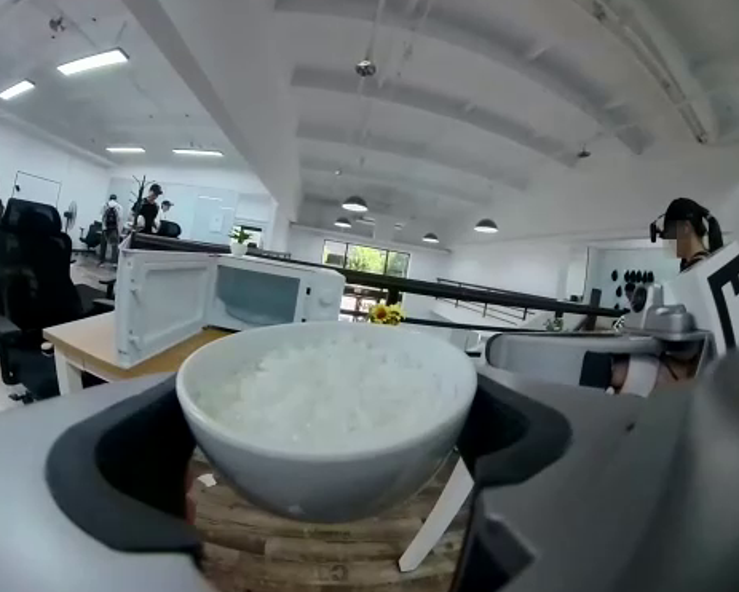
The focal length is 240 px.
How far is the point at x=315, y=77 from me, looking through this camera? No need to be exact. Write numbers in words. two hundred fifty-eight centimetres
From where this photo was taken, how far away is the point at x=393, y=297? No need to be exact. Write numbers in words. one hundred thirty-six centimetres
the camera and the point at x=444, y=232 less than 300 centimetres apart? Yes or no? no
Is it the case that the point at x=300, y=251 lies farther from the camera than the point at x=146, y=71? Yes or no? yes
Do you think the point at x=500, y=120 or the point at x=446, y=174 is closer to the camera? the point at x=500, y=120
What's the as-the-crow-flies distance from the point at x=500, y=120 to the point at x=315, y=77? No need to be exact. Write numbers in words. three hundred seven centimetres
